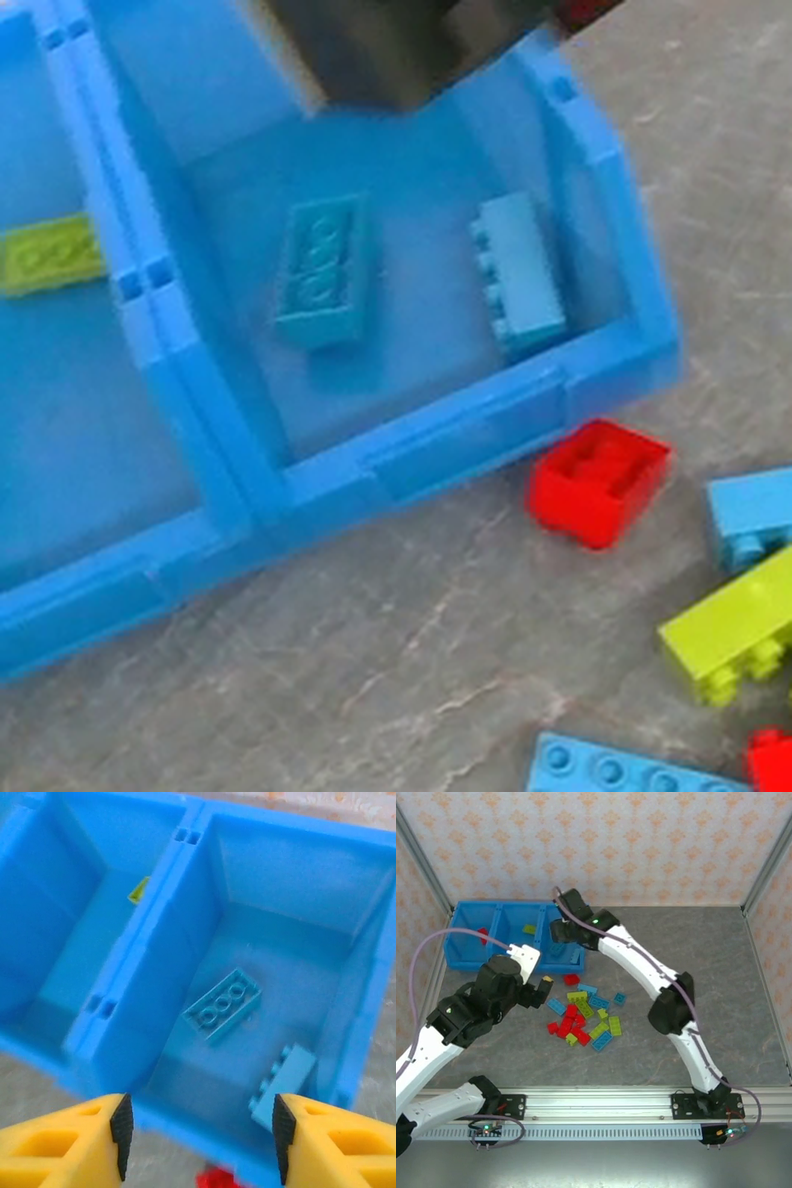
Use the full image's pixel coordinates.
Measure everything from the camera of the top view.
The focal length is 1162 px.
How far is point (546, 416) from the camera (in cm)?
39.4
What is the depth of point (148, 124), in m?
0.483
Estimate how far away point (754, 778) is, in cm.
33.0
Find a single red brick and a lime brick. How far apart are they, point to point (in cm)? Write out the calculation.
Single red brick: at (596, 478), depth: about 39.5 cm
Lime brick: at (48, 254), depth: about 53.0 cm
Difference in the image plane: about 23.7 cm
Depth difference = 53.0 - 39.5 = 13.5 cm
Straight-line distance = sqrt(difference in the image plane^2 + depth difference^2) = sqrt(23.7^2 + 13.5^2) = 27.3 cm
